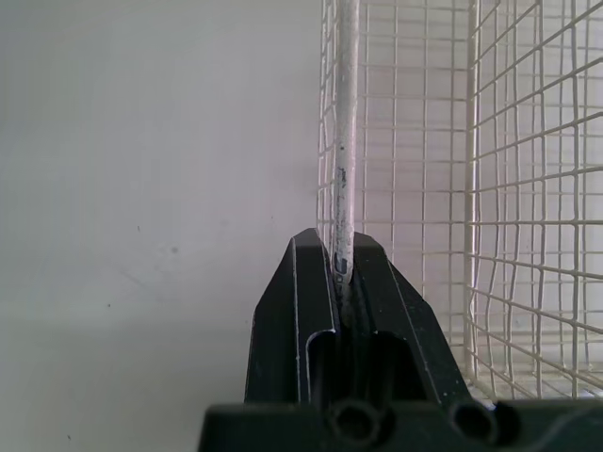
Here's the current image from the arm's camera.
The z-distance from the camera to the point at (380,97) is 18.3 centimeters.
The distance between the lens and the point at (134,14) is 17.9 centimeters.
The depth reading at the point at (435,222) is 18.1 centimeters.
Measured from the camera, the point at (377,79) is 18.3 centimeters away.
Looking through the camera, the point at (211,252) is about 18.1 centimeters away.
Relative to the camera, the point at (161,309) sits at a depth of 18.1 centimeters.
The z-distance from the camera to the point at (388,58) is 18.3 centimeters.
